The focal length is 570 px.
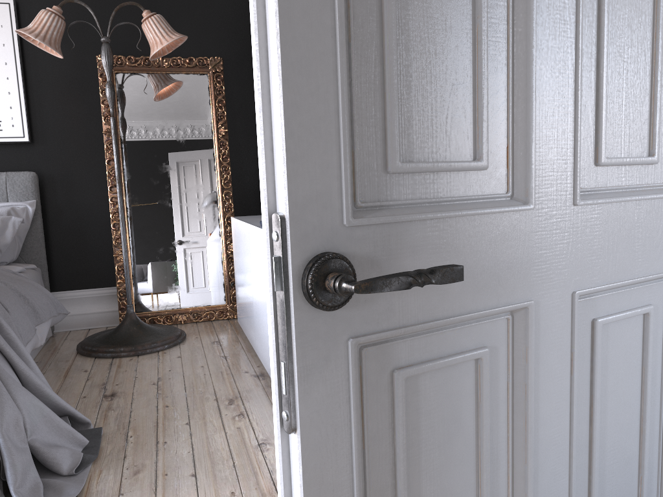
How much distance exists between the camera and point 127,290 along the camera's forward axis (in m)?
4.19

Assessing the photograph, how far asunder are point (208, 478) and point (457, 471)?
152 cm

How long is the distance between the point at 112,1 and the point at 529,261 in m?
4.61

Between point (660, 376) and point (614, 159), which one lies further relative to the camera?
point (660, 376)

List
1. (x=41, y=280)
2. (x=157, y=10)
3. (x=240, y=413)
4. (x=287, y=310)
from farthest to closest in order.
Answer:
(x=157, y=10) > (x=41, y=280) > (x=240, y=413) > (x=287, y=310)

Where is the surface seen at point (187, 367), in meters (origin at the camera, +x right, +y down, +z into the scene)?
(-0.91, 0.68, 3.61)

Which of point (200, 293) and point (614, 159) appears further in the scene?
point (200, 293)

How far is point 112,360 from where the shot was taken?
12.6 ft

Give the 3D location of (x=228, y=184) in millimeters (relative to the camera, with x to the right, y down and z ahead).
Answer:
(-868, -636, 4855)

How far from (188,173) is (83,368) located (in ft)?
6.00

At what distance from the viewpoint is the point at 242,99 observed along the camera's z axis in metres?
4.92

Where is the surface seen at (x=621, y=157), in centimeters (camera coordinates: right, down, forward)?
(56, -20, 111)

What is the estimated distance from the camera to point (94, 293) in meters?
4.75

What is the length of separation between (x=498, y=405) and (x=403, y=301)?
0.31 m

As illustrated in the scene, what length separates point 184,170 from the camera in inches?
187

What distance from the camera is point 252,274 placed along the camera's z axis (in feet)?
11.7

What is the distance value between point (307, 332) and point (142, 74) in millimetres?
4451

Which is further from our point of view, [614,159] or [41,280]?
[41,280]

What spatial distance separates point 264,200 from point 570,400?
0.72 metres

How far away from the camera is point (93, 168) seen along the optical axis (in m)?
4.65

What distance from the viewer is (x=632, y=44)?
1108 millimetres

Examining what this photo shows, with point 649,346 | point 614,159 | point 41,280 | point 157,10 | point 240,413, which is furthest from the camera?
point 157,10

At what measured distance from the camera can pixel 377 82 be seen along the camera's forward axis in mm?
808
